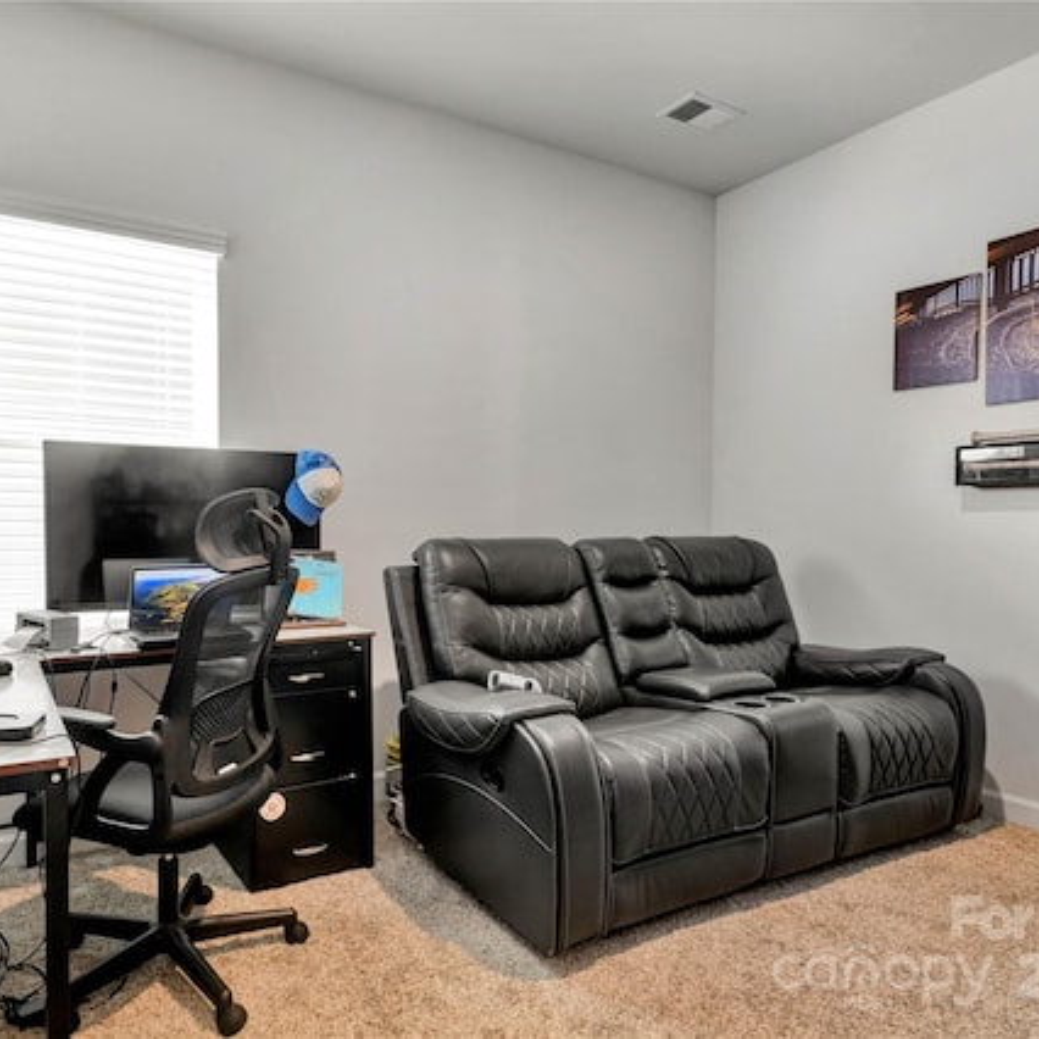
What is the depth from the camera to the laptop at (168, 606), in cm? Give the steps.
Edge pixels: (131, 574), (219, 574)
Physical span across the view ≈ 25.9 cm
Apparent span = 219 - 131 = 88 px
Focal length ≈ 760 px
Depth = focal length × physical span / apparent span = 760 × 25.9 / 88 = 223.7 cm
